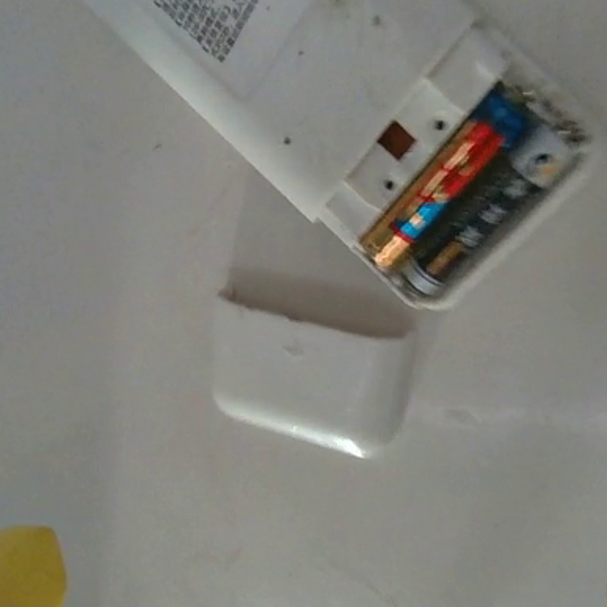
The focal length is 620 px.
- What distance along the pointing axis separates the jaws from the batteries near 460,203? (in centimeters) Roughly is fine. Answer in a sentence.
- Ignoring sideways offset, the batteries near 460,203 is ahead of the fingertips along the gripper's pointing direction by 6 centimeters.
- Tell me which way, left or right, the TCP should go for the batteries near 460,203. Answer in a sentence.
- In this image, the batteries near 460,203 sits on the gripper's right.
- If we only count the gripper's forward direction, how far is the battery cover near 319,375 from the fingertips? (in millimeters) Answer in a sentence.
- Depth-wise, along the approach, the battery cover near 319,375 lies in front of the fingers by 79 millimeters.
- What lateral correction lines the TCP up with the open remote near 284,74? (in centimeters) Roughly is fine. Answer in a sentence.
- The side-to-side move that centers the gripper on the open remote near 284,74 is 1 centimeter left.
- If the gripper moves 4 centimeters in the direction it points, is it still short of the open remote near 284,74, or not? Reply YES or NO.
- YES
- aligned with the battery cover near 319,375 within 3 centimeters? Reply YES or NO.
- YES
